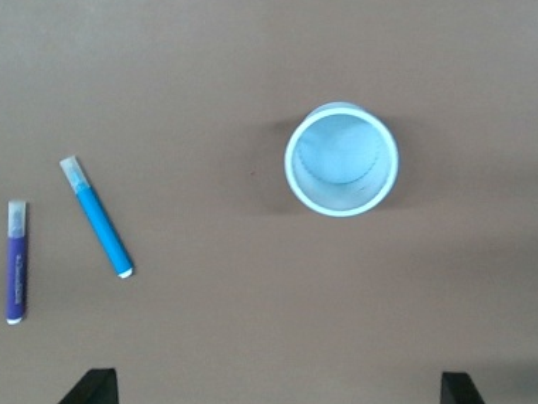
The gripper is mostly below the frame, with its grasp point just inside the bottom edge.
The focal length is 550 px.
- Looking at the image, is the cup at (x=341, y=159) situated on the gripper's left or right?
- right
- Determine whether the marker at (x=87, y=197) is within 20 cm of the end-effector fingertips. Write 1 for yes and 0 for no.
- 0
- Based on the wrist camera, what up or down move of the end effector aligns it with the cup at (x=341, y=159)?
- 4.2 cm up
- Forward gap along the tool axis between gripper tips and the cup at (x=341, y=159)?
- 37.9 cm
